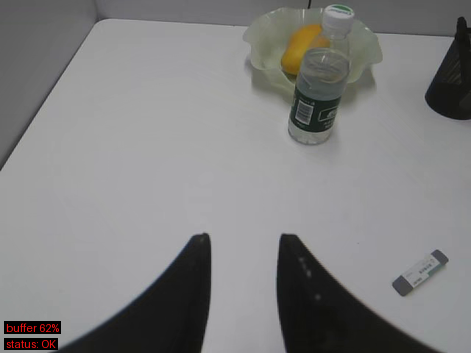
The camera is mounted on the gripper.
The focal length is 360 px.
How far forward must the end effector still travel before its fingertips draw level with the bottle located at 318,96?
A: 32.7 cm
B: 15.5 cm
A: 32.7 cm
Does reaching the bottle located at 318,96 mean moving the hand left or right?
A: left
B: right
B: right
